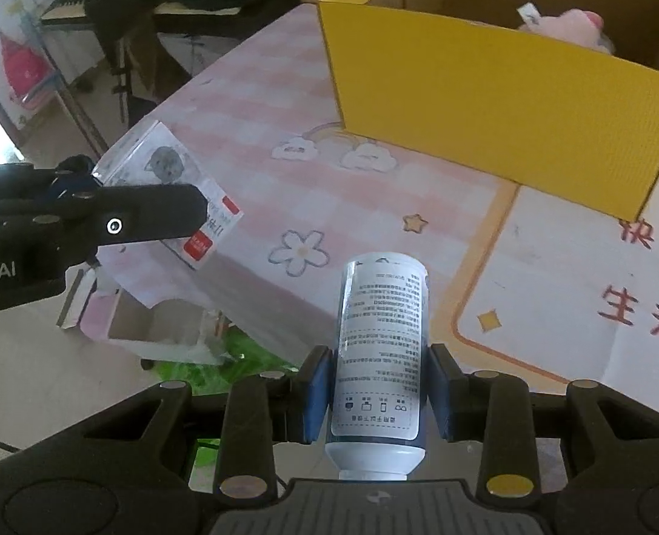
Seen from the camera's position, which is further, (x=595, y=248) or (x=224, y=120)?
(x=224, y=120)

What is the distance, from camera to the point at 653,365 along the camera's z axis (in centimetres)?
20.9

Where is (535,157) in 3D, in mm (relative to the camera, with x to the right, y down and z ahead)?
(136, -73, 273)

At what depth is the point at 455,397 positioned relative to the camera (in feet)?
0.314

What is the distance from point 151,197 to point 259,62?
1.257 feet

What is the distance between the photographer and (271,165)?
0.360 m

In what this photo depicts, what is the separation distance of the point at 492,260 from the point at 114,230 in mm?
219

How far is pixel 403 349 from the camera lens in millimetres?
129

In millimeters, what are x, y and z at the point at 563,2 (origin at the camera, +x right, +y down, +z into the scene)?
(222, -258, 340)

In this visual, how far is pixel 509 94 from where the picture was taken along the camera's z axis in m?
0.247

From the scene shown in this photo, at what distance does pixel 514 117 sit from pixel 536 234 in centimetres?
7.8

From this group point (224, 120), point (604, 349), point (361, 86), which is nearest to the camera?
point (604, 349)

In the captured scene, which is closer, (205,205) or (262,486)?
(262,486)

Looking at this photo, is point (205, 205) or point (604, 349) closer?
point (205, 205)

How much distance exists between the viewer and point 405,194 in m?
0.315

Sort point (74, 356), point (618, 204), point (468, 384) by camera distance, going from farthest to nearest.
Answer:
point (74, 356) → point (618, 204) → point (468, 384)

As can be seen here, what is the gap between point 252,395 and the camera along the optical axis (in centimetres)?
9.0

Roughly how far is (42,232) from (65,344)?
55.27 inches

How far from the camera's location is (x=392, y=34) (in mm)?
260

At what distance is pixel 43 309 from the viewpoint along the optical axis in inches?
53.28

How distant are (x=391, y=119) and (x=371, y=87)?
30 mm

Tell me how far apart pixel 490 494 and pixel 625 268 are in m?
0.256

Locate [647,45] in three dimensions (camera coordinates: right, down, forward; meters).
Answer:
(0.299, -0.211, 0.313)
